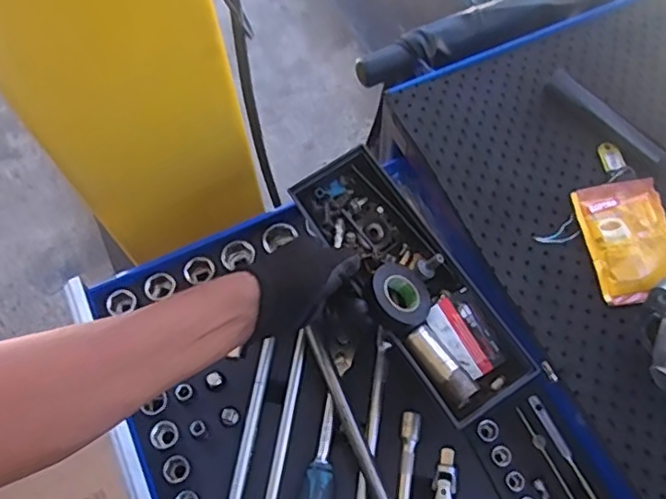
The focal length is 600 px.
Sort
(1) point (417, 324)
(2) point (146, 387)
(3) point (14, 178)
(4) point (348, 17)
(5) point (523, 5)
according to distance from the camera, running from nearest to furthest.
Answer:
(2) point (146, 387) → (1) point (417, 324) → (5) point (523, 5) → (3) point (14, 178) → (4) point (348, 17)

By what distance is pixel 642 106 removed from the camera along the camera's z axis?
2.146 feet

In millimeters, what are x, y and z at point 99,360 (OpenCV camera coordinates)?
(-160, 77, 422)

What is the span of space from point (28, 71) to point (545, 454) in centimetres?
57.0

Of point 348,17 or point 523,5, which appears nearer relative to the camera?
point 523,5

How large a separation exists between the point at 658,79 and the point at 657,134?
0.079 meters

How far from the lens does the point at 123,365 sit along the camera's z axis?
42.9 centimetres

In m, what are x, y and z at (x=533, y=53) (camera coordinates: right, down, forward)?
(0.231, -0.225, 0.687)

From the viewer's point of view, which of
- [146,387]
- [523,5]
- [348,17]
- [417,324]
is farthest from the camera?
[348,17]

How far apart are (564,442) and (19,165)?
64.72 inches

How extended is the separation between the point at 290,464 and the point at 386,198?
278 millimetres

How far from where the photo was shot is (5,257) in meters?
1.487

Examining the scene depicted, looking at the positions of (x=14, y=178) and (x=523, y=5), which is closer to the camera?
(x=523, y=5)

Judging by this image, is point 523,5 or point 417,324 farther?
point 523,5

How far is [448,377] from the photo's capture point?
21.21 inches

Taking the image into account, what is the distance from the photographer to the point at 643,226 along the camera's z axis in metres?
0.573

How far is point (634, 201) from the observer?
583 millimetres

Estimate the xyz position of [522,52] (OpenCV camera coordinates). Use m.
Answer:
(0.220, -0.229, 0.691)

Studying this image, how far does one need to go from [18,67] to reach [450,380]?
1.463 ft

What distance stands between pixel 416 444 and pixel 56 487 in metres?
1.063

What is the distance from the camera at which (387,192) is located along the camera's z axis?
2.043 ft

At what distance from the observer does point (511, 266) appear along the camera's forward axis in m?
0.574

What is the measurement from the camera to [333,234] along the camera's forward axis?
619 millimetres
